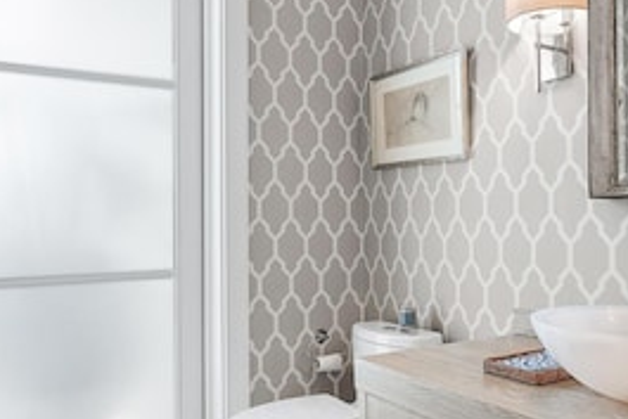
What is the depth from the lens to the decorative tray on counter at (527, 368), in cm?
140.2
